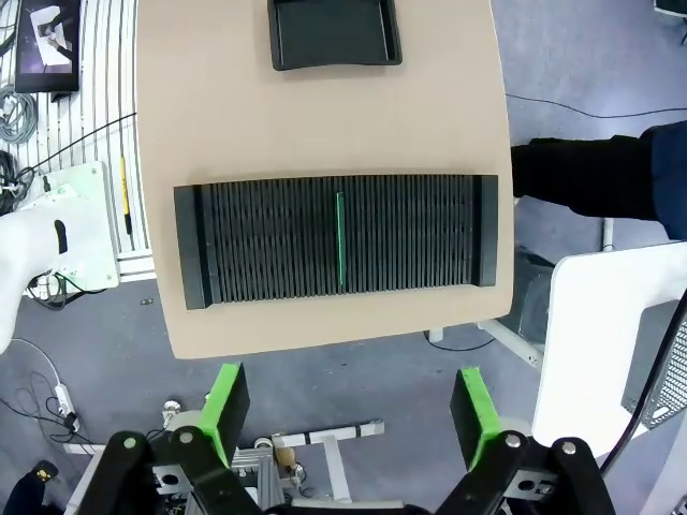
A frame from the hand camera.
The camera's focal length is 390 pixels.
Input: What's the distance to the spot at pixel (385,274) from the camera position?
[A] 23 inches
[B] 12 inches
[C] 6 inches
Output: A
Input: If you measured straight from the tray at (334,32) to the rack at (259,241) with a ruler, what would you get?
[A] 13 inches
[B] 6 inches
[C] 9 inches
Output: A
Input: Any idea how far the BCB at (340,239) is from the spot at pixel (474,28)?
[A] 17 inches
[B] 11 inches
Output: A
Input: Is the tray at (334,32) nearer the camera than the spot at pixel (88,277), or is it the reverse?
[A] the tray at (334,32)
[B] the spot at pixel (88,277)
Output: A
Input: Seen from the camera, which is farther off, the BCB at (340,239) or the spot at pixel (108,303)?
[A] the BCB at (340,239)
[B] the spot at pixel (108,303)
Output: B
